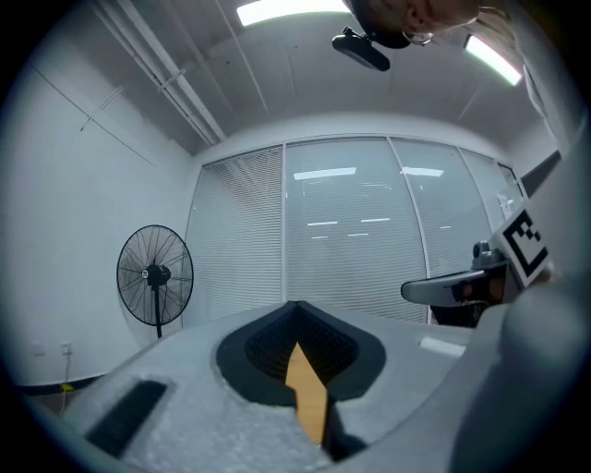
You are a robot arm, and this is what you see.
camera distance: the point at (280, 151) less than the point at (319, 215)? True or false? False.
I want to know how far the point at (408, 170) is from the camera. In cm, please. 103.0 centimeters.
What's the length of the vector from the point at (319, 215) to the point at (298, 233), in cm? 21.0 centimeters.
